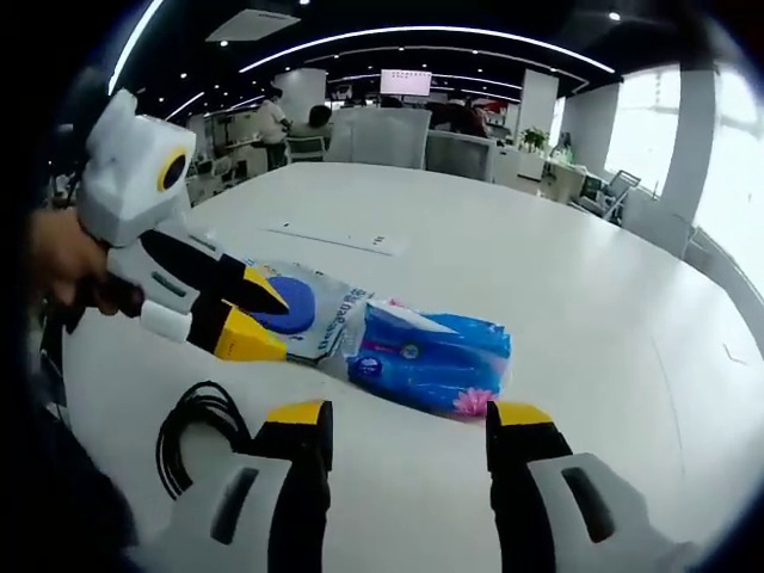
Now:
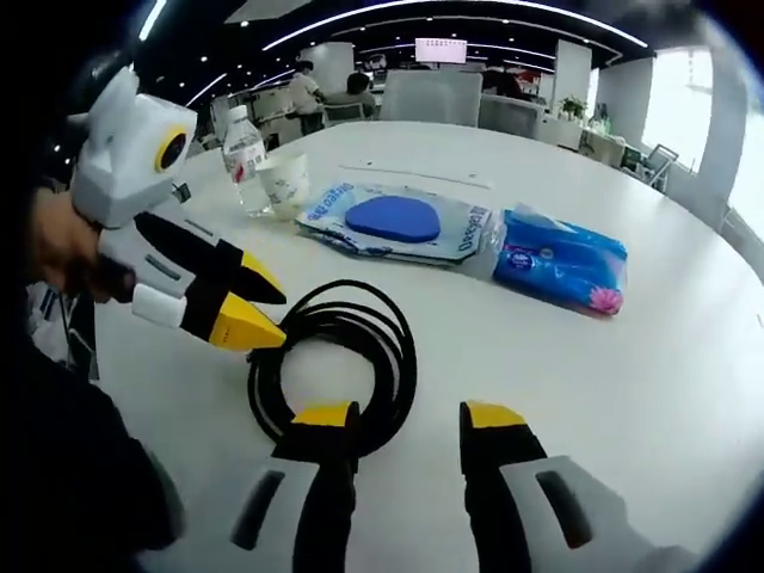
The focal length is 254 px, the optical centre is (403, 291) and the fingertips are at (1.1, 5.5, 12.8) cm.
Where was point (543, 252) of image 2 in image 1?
[406, 350]
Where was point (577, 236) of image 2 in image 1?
[444, 335]
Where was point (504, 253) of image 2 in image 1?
[354, 357]
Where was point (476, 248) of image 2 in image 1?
[329, 350]
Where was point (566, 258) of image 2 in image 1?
[434, 357]
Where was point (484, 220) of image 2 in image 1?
[351, 311]
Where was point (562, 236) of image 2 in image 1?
[425, 336]
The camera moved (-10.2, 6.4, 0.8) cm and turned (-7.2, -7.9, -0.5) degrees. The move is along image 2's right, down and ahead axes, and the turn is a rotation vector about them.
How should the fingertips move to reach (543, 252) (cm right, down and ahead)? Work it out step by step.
Match in image 1: (406, 350)
Lens distortion: too large to triangulate
Depth ≈ 21.5 cm
Right of the camera ≈ 13.5 cm
Down from the camera ≈ -3.8 cm
Offset = (right, down, depth) - fingertips = (13.5, -3.8, 21.5) - (1.1, 5.5, 12.8) = (12.4, -9.3, 8.7) cm
Between the fingers? no
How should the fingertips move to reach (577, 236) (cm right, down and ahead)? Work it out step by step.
Match in image 1: (444, 335)
Lens distortion: too large to triangulate
Depth ≈ 19.7 cm
Right of the camera ≈ 16.6 cm
Down from the camera ≈ -5.3 cm
Offset = (right, down, depth) - fingertips = (16.6, -5.3, 19.7) - (1.1, 5.5, 12.8) = (15.5, -10.8, 6.9) cm
Between the fingers? no
